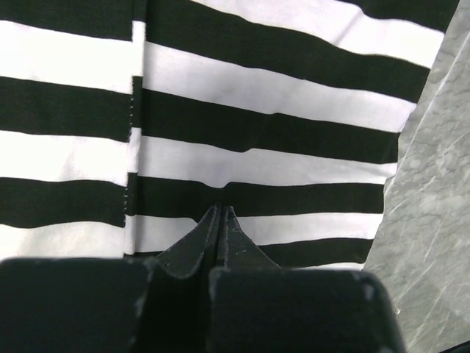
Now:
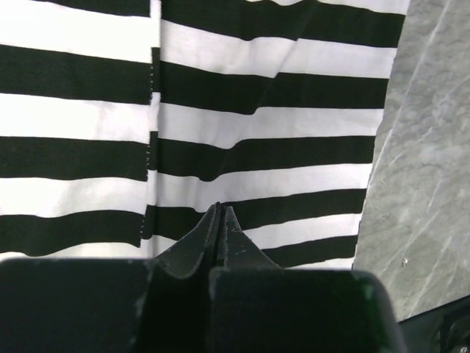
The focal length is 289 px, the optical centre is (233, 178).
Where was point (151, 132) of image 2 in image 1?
[129, 174]
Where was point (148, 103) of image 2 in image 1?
[127, 139]
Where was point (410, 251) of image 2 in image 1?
[403, 301]
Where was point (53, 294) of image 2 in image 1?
on the gripper
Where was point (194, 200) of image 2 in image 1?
hidden
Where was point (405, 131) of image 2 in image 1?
[407, 180]
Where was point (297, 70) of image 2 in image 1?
[299, 113]
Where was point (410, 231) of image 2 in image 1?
[404, 281]
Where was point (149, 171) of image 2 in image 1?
[127, 217]
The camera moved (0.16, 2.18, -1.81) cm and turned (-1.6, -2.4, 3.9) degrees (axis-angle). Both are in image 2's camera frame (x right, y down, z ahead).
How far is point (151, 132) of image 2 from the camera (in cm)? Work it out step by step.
Same point in image 1: (129, 174)
Lens distortion: small
With the camera's turn undone = (129, 174) rotated by (1.6, 2.4, -3.9) degrees = (142, 173)
Disparity in y = 173 − 132 = 41 px
Pixels from centre = 173 − 178 = -5 px
Depth = (focal length × move down − pixels from centre × move ahead) / disparity = (289 × 2.18 − (-5) × (-1.81)) / 41 = (630.02 − 9.05) / 41 = 620.97 / 41 = 15.1 cm
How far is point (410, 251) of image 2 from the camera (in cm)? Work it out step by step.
Same point in image 1: (403, 301)
Lens distortion: small
With the camera's turn undone = (403, 301) rotated by (1.6, 2.4, -3.9) degrees = (426, 282)
Disparity in y = 282 − 251 = 31 px
Pixels from centre = 282 − 178 = 104 px
Depth = (focal length × move down − pixels from centre × move ahead) / disparity = (289 × 2.18 − 104 × (-1.81)) / 31 = (630.02 − (-188.24)) / 31 = 818.26 / 31 = 26.4 cm
